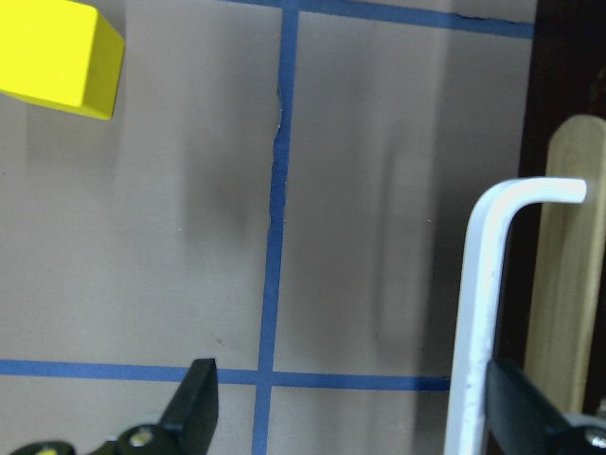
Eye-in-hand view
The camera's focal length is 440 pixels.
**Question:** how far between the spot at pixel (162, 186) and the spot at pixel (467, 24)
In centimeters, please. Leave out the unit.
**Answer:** 22.5

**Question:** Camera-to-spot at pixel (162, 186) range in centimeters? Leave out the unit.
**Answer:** 28.2

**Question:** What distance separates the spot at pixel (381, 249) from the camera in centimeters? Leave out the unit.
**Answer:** 30.1

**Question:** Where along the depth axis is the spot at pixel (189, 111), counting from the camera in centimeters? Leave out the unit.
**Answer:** 27.9

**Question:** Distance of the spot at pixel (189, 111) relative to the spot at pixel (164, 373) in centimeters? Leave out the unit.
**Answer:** 17.4

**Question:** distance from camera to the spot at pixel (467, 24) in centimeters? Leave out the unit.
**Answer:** 29.0

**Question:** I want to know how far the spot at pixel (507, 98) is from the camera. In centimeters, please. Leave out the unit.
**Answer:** 29.8

